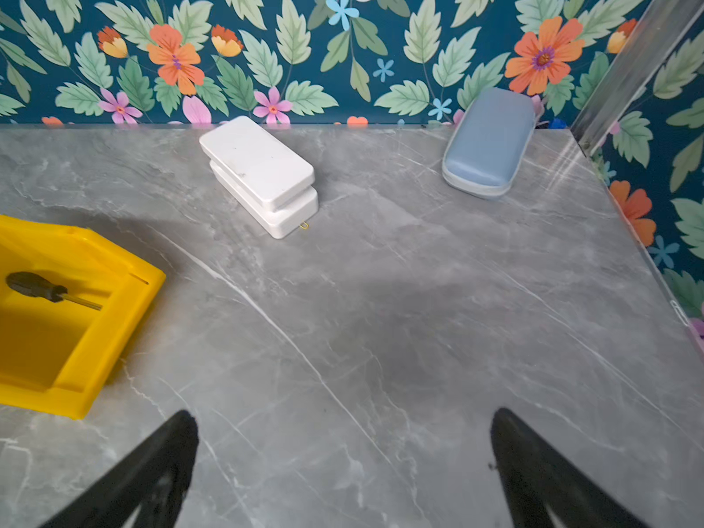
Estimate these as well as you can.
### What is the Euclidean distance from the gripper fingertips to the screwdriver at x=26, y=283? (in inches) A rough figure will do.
About 14 in straight-line.

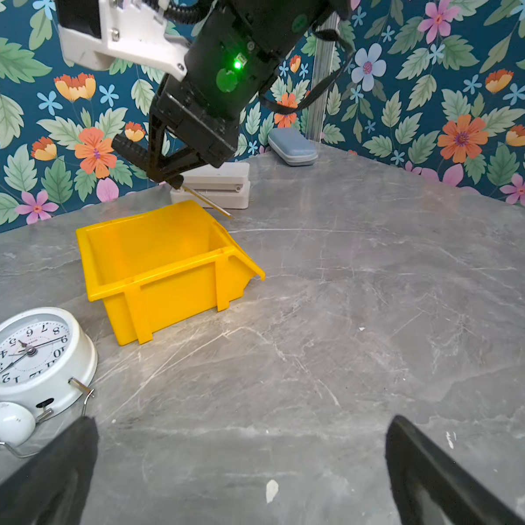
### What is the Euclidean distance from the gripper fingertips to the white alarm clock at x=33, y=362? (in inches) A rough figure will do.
About 9 in straight-line.

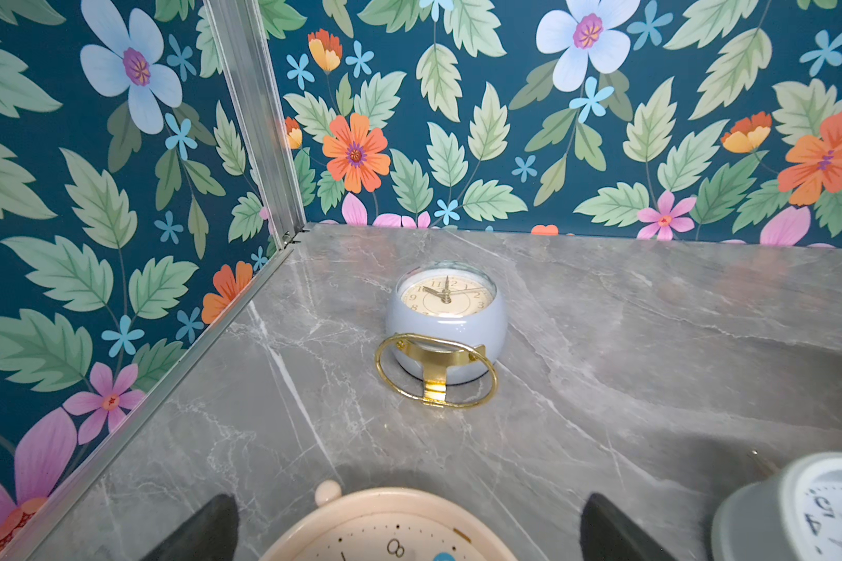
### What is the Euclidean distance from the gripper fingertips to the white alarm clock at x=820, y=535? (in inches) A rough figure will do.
About 7 in straight-line.

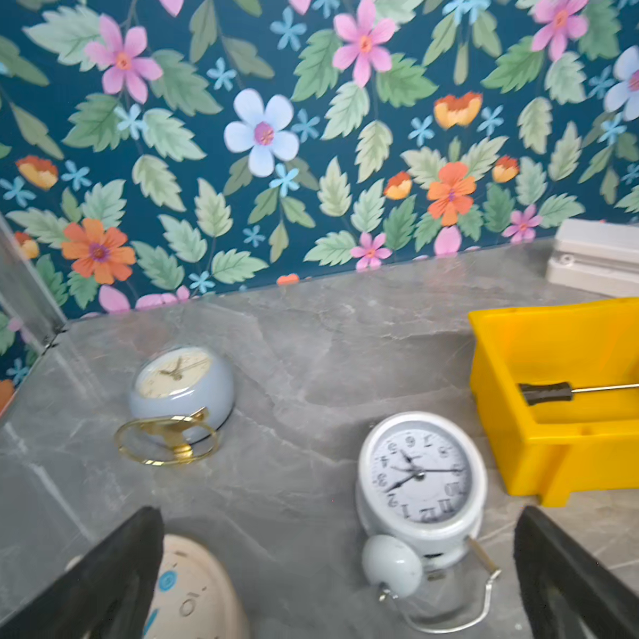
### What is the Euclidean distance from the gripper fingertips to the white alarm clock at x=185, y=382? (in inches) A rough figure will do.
About 10 in straight-line.

